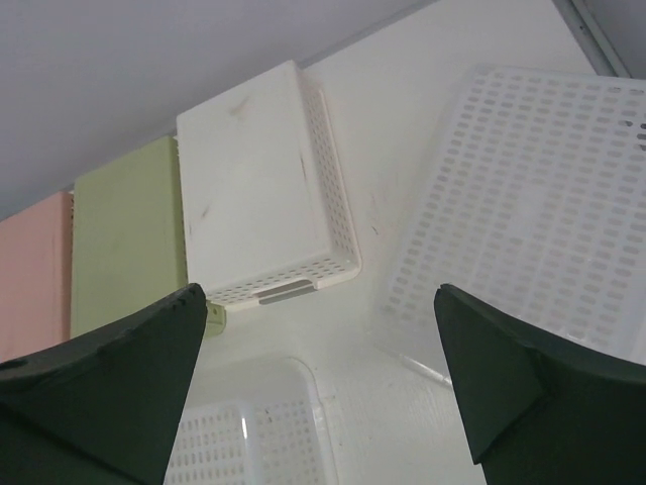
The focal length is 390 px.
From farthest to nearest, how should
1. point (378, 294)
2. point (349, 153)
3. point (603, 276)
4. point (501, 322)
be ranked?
point (349, 153) → point (378, 294) → point (603, 276) → point (501, 322)

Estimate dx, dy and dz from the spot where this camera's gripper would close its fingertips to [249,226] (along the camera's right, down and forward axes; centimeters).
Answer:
(-8.7, -3.9, 31.4)

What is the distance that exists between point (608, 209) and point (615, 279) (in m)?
0.071

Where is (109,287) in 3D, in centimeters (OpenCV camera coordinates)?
(-29.3, 5.7, 53.1)

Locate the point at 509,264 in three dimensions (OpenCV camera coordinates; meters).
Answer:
(0.197, 0.020, 0.418)

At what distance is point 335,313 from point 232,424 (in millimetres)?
170

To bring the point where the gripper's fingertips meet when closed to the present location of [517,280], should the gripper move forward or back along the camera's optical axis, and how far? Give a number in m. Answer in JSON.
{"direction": "forward", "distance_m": 0.262}

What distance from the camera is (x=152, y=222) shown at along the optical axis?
0.529 metres

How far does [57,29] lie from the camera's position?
1.620 feet

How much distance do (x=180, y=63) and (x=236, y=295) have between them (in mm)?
360

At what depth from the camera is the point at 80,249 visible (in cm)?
57.4

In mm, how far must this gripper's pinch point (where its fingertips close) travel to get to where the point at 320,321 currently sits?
351

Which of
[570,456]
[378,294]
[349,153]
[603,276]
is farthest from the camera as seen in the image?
[349,153]

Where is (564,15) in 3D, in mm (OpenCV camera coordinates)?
(297, -284, 481)

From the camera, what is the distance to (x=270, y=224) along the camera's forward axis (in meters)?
0.454

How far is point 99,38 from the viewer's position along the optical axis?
0.515 metres

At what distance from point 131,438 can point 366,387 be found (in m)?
0.389

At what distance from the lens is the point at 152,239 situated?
1.708ft

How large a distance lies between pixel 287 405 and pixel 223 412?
9.7 cm

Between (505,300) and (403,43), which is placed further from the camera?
(403,43)

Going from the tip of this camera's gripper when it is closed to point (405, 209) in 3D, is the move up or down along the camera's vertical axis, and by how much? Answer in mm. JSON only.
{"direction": "up", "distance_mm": 62}

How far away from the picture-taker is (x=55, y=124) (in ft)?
2.057

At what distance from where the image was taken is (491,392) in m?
0.101

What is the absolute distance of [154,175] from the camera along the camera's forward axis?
55.0cm

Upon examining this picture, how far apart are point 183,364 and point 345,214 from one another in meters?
0.388

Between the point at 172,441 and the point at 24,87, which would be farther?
the point at 24,87

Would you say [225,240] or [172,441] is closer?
[172,441]
